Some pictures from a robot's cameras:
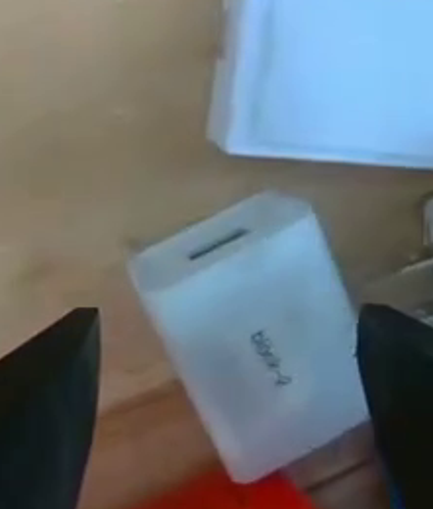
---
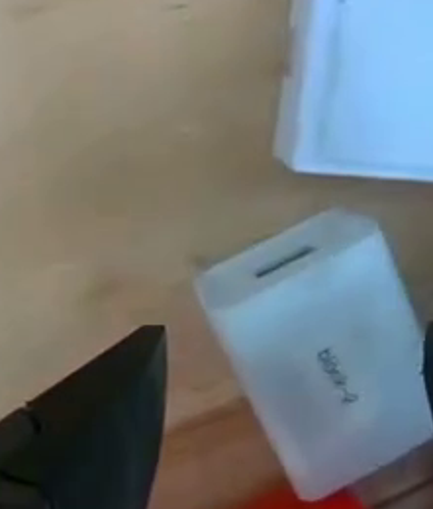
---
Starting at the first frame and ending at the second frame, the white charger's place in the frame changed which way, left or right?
right

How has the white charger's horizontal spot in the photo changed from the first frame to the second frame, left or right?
right

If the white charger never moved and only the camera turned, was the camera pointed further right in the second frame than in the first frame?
no

